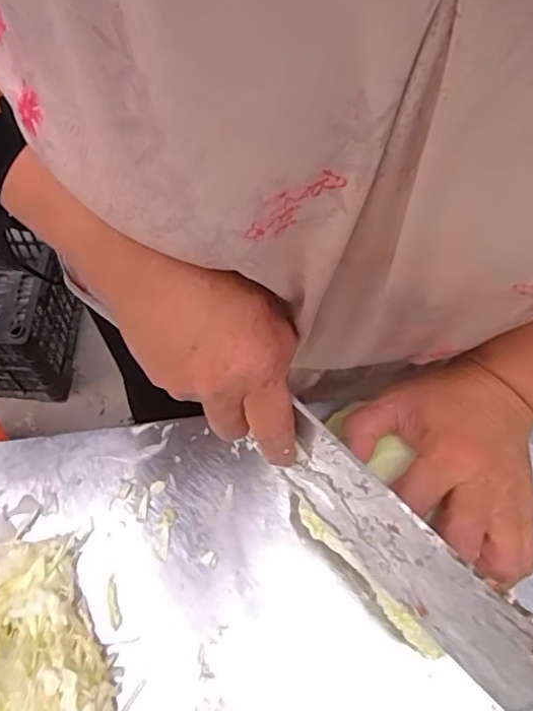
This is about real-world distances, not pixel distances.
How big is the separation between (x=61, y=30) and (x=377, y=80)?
0.342 feet

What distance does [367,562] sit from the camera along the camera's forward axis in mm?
341

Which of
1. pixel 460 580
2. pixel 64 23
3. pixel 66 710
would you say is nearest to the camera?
pixel 64 23

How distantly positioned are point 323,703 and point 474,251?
0.923 ft

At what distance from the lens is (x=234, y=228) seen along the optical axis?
0.723ft

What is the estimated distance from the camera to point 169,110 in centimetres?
18.8

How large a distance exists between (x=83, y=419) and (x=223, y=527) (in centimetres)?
89.2

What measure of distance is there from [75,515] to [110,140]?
0.882ft

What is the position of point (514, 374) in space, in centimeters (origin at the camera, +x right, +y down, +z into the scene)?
(14.0, 1.0, 35.8)

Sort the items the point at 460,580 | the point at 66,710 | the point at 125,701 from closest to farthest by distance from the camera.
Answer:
the point at 460,580 → the point at 66,710 → the point at 125,701

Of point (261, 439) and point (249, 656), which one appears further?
point (249, 656)

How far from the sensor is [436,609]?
1.010 ft

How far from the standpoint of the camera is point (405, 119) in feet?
0.626

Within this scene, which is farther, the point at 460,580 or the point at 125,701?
the point at 125,701

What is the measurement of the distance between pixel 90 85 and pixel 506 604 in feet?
0.840

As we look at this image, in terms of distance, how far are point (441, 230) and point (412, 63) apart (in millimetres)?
67

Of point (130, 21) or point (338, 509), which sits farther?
point (338, 509)

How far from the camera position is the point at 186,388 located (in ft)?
0.909

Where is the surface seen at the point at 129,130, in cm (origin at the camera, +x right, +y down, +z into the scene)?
(-4.9, -8.0, 19.8)

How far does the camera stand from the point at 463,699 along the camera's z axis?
364mm

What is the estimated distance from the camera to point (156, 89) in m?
0.184

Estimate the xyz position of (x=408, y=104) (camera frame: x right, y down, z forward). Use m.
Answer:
(0.044, -0.079, 0.186)

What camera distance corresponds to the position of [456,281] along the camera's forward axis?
0.250 metres
